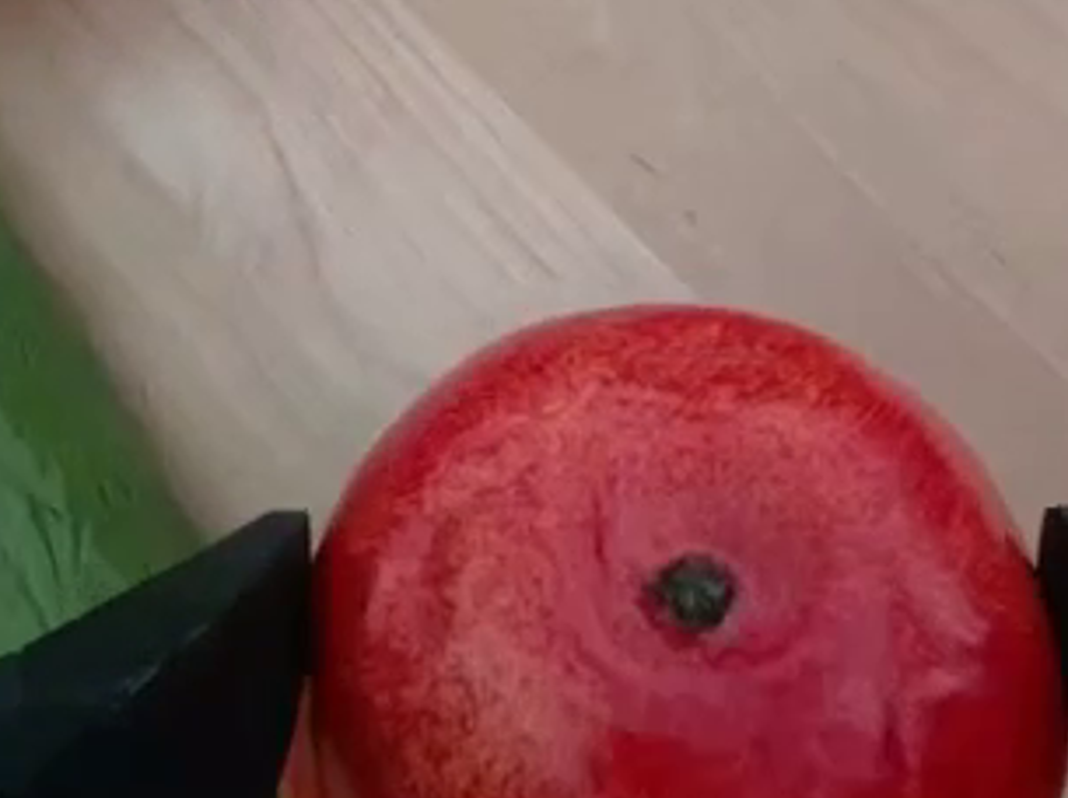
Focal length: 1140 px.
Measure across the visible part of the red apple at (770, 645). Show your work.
True size: about 6.0 cm
Endpoints: (320, 645), (1052, 645)
Apparent size = 1052 - 320 = 732 px
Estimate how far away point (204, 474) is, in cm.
16.3
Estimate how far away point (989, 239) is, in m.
0.160
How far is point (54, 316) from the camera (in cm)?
14.7
